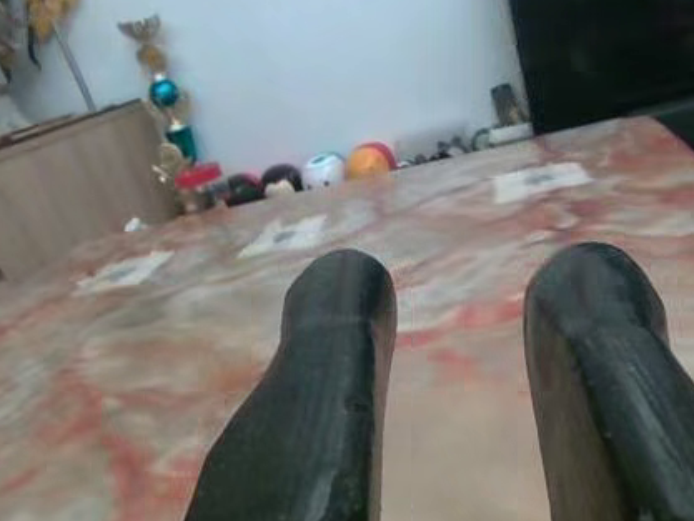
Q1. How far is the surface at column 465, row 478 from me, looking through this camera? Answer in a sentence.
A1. The surface at column 465, row 478 appears at a camera distance of 32 cm.

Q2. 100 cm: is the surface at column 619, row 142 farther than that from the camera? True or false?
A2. false

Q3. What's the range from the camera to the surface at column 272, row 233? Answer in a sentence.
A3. From where the picture was taken, the surface at column 272, row 233 is about 83 cm away.

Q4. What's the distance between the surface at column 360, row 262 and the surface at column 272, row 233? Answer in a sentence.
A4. A straight line from the surface at column 360, row 262 to the surface at column 272, row 233 would be 74 cm long.

